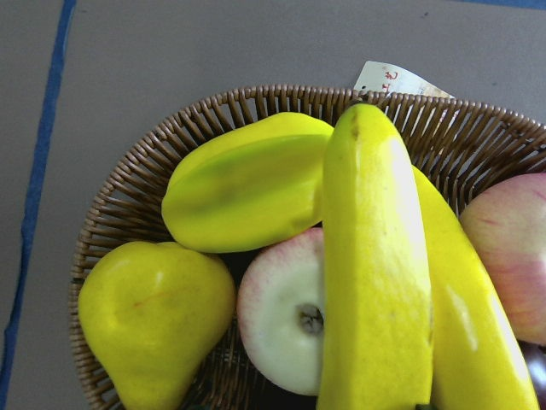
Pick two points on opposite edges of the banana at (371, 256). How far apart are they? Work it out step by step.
Actual span ~ 3.7 cm
Endpoints: (325, 256), (427, 258)
Span in pixels = sqrt((427 - 325)**2 + (258 - 256)**2) = 102 px
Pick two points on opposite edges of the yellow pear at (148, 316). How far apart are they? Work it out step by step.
Actual span ~ 6.8 cm
Endpoints: (110, 377), (190, 250)
Span in pixels = sqrt((190 - 110)**2 + (377 - 250)**2) = 150 px
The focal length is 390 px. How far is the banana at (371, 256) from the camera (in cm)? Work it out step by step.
Depth = focal length * actual span / span in pixels = 390 * 3.7 / 102 = 14.1 cm
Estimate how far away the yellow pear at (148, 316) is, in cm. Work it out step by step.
Depth = focal length * actual span / span in pixels = 390 * 6.8 / 150 = 17.7 cm
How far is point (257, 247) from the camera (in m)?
0.19
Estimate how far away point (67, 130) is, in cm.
26.4
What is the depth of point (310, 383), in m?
0.17
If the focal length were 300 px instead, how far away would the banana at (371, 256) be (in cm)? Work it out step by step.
Depth = focal length * actual span / span in pixels = 300 * 3.7 / 102 = 10.9 cm
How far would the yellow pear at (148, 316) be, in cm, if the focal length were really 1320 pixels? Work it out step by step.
Depth = focal length * actual span / span in pixels = 1320 * 6.8 / 150 = 59.8 cm
